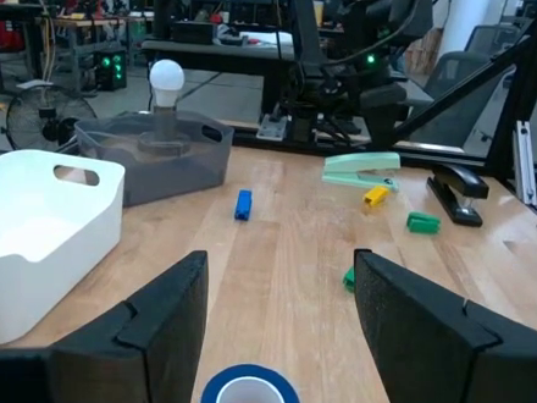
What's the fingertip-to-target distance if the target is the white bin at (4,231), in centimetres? 40.6
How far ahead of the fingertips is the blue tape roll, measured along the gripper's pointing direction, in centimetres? 9.9
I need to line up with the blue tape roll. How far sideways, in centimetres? 0.4 to the left
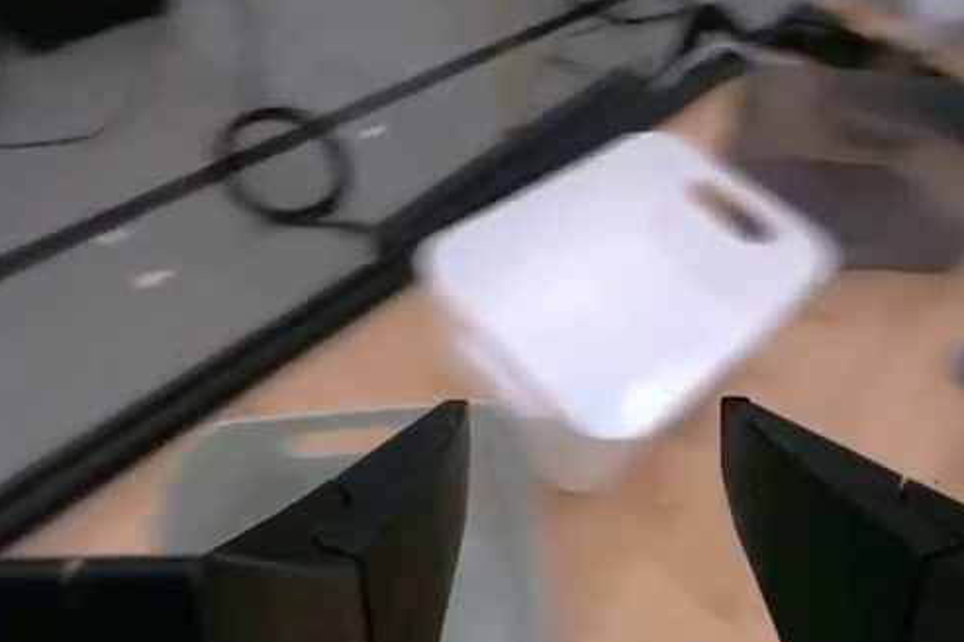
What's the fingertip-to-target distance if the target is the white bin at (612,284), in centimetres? 30.9
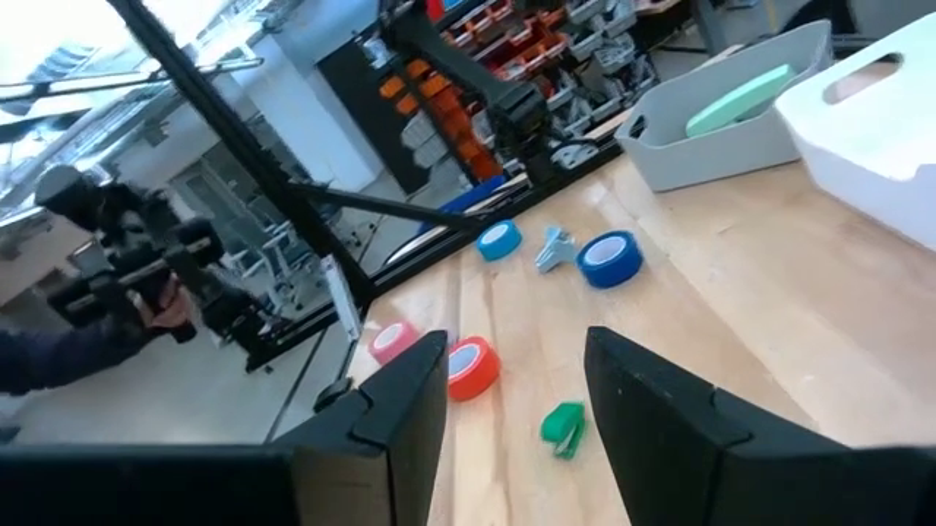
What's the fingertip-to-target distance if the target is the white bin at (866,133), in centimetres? 44.4
